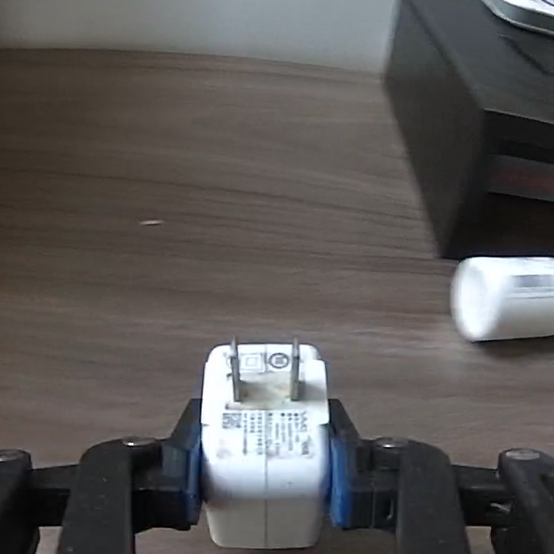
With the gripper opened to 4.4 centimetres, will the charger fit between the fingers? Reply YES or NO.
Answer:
YES
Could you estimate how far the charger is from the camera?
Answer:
11.2 centimetres
